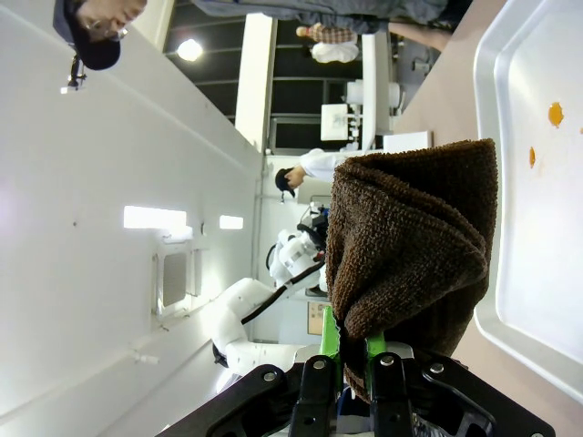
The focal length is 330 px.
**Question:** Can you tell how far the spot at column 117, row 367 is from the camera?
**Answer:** 213.2cm

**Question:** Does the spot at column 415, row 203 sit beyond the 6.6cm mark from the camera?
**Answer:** Yes

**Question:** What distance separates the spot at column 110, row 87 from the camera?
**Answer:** 194.8cm

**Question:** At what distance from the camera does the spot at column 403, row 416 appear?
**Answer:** 7.5cm

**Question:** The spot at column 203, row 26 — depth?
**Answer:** 554.6cm

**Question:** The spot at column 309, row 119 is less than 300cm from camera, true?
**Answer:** No

